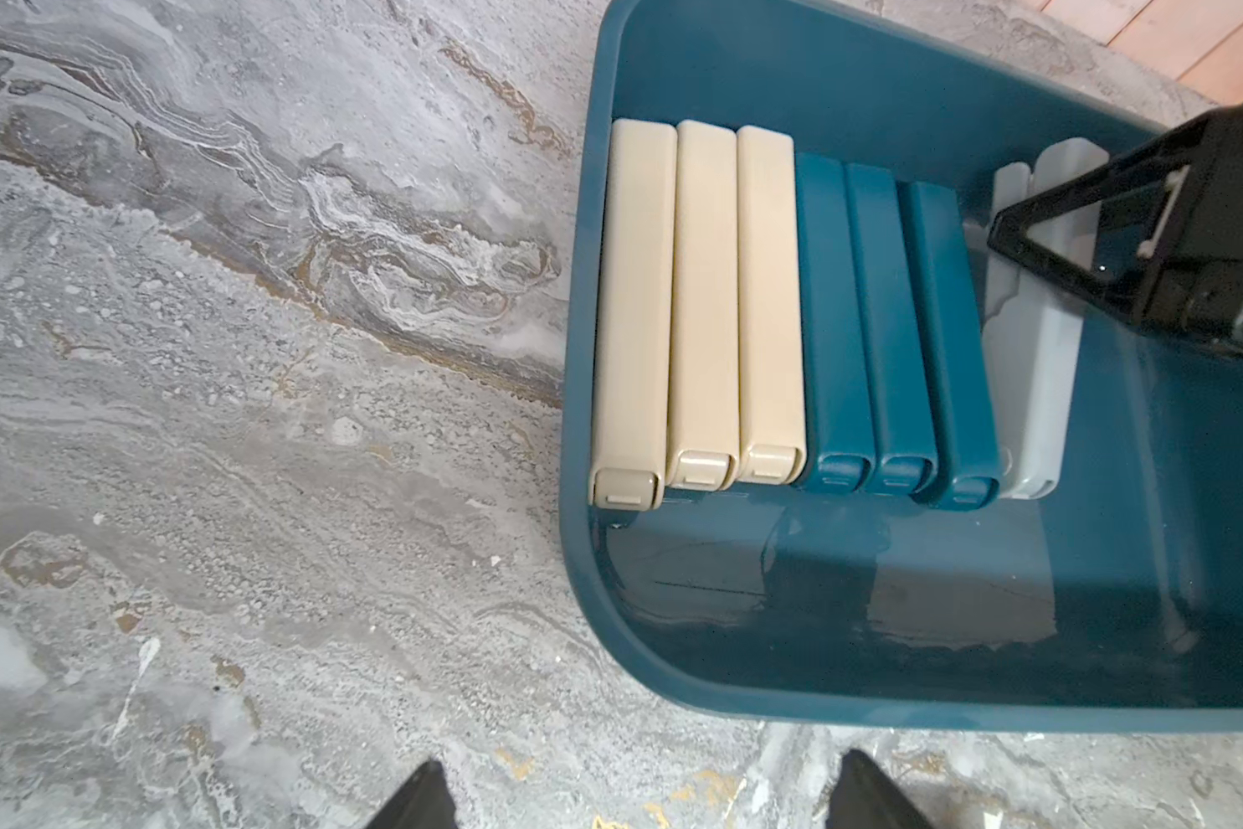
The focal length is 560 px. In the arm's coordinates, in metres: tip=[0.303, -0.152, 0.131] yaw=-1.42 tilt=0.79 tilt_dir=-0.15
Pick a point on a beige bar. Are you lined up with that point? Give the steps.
Beige bar: at (639, 210)
Going straight down, the gripper lands at: (556, 695)
Gap right in the picture ≈ 0.020 m
Gap up in the picture ≈ 0.163 m
Picture right, in the arm's axes = (cos(yaw), sin(yaw)) = (cos(-1.42), sin(-1.42)) = (0.150, -0.989)
Picture up, in the arm's axes = (-sin(yaw), cos(yaw)) = (0.989, 0.150)
Move = gap right × picture right + gap up × picture up = 0.020 × (0.150, -0.989) + 0.163 × (0.989, 0.150) = (0.164, 0.005) m
Goal = tip + move = (0.303, -0.152) + (0.164, 0.005) = (0.467, -0.147) m
Length of the move = √(0.164² + 0.005²) = 0.164 m
Lined up (within 0.02 m)? 0.164 ≥ 0.02, so no
